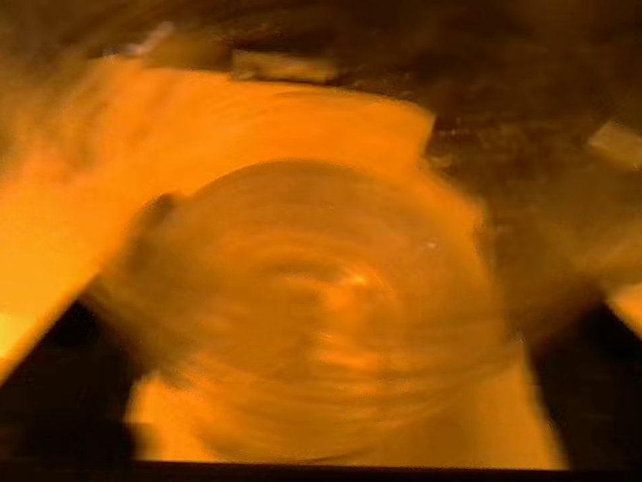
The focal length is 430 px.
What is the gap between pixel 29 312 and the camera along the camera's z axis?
0.474 ft

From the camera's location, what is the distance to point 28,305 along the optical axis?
0.479 feet

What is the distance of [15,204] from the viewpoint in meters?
0.163

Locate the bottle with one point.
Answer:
(324, 295)

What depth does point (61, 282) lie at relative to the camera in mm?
152

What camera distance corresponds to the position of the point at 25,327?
0.470 feet

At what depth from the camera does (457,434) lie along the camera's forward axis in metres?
0.137
